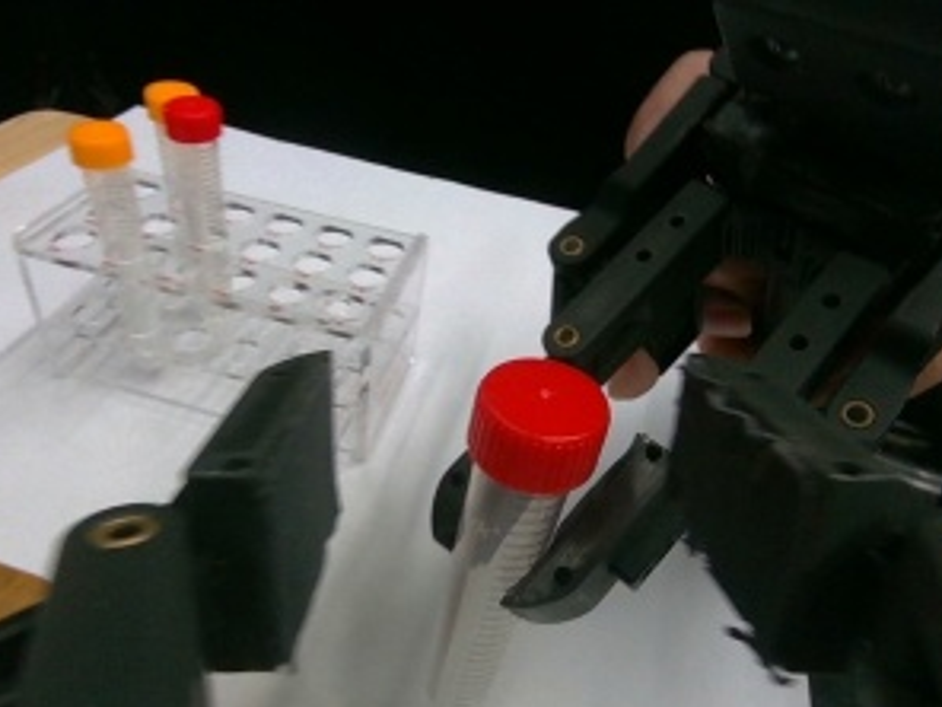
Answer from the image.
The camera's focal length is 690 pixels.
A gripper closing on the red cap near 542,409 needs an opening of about 2.0 centimeters.
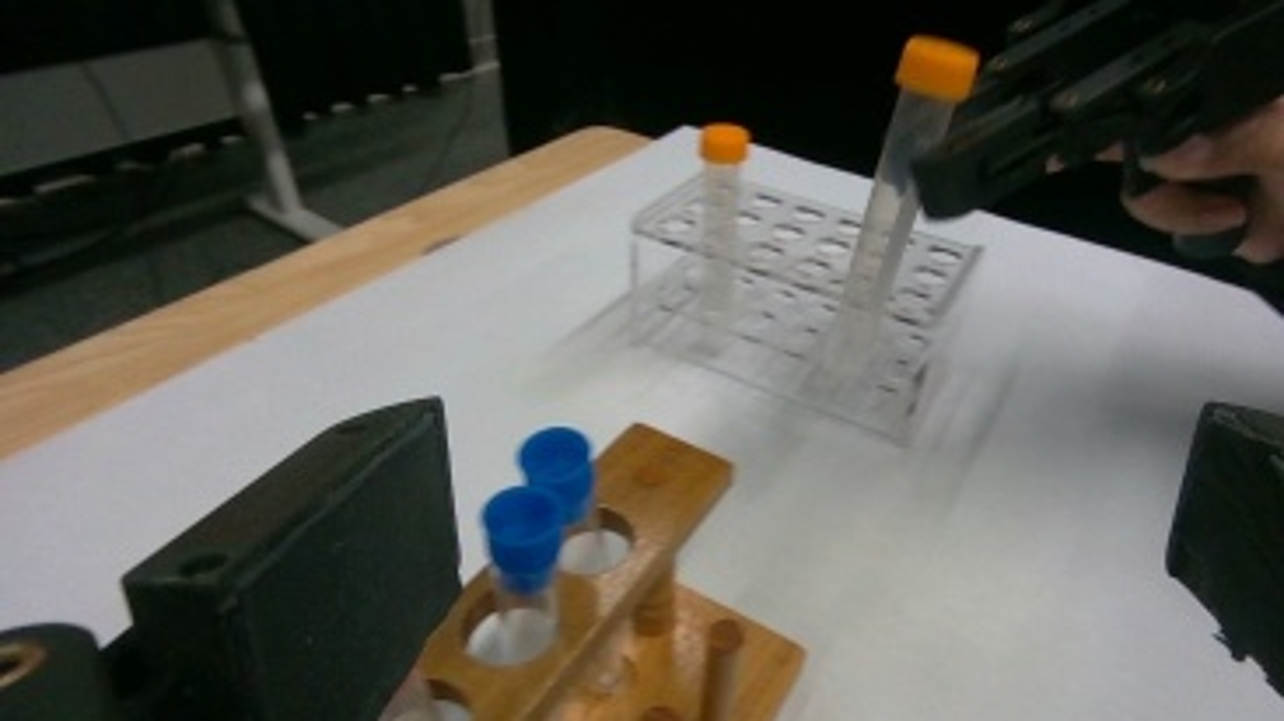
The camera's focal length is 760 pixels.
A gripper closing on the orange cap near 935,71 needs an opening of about 2.0 centimeters.
